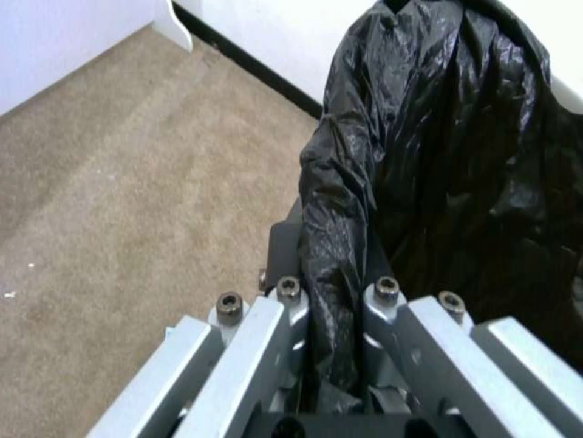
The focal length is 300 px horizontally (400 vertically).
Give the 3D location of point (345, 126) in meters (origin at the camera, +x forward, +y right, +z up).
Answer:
(0.113, 0.020, 0.026)

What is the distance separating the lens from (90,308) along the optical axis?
1.525ft

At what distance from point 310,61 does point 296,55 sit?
0.06 m

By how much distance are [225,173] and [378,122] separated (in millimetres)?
683

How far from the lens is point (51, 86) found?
654mm

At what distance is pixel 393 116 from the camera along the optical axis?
0.457 ft

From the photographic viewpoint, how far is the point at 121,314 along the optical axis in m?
0.48

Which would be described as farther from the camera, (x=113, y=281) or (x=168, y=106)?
(x=168, y=106)

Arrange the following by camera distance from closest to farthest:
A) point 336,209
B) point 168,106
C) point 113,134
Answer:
point 336,209
point 113,134
point 168,106

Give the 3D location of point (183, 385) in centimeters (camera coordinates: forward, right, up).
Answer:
(6.9, -2.6, -2.9)

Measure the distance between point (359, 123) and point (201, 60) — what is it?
3.392 feet

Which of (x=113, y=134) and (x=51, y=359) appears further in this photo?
(x=113, y=134)

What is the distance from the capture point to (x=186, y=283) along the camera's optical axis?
0.56m

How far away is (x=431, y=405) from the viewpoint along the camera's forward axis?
0.242 feet

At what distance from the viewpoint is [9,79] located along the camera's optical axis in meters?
0.53

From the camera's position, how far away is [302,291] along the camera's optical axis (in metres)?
0.10

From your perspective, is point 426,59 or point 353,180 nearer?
point 353,180

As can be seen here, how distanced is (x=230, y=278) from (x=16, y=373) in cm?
33.3

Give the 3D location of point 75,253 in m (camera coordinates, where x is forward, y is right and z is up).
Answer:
(0.497, -0.368, -0.046)

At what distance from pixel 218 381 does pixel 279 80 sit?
44.95 inches

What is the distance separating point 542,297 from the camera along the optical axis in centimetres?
18.6

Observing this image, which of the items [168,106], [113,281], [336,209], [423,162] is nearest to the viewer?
[336,209]

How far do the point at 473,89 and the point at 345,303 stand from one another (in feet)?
0.45
